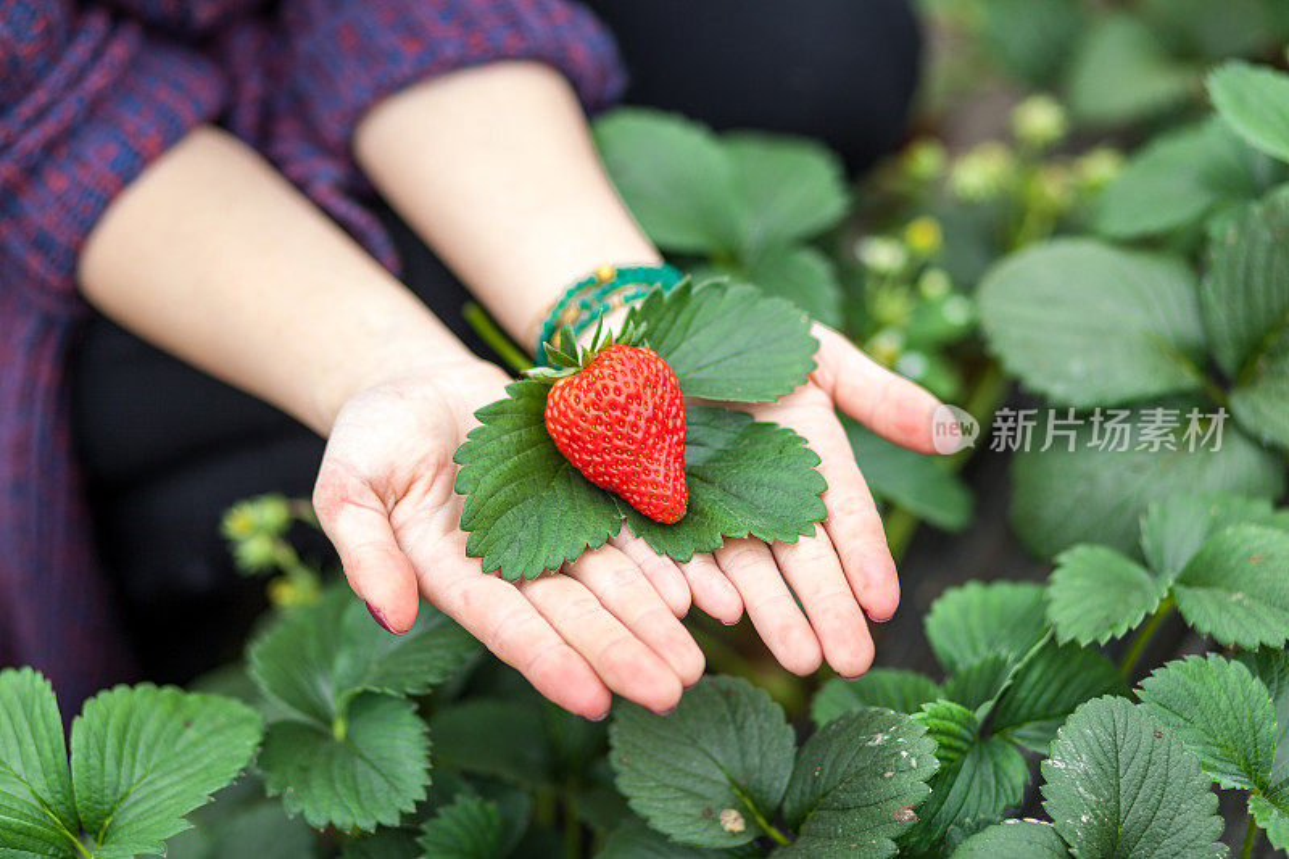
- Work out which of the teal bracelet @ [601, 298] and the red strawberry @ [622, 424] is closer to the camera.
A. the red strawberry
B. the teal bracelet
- A.
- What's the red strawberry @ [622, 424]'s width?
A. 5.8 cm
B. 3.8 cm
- B.
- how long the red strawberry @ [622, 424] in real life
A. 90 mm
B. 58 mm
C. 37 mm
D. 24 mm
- B.
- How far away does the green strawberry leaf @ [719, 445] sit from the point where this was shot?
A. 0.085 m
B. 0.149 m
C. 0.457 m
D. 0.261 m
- C.
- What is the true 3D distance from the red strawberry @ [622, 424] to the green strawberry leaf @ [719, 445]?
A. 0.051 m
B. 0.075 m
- A.
